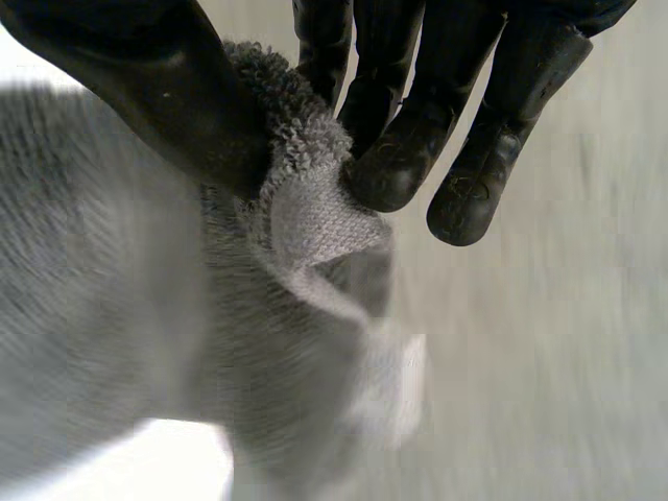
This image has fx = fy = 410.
If I'm looking through this camera, how far away is the surface at [416, 213] in mm? 555 millimetres
If I'm looking through this camera, how far away is the surface at [419, 446] in mm? 603 millimetres
If I'm looking through this camera, how far away is the surface at [601, 57] in mm? 512 millimetres
If I'm looking through this camera, how far away is the surface at [508, 293] in mm? 563 millimetres
If I'm looking through this camera, how far away is the surface at [442, 457] in mm? 603 millimetres
If I'm looking through this camera, how far away is the surface at [525, 183] in mm? 540 millimetres
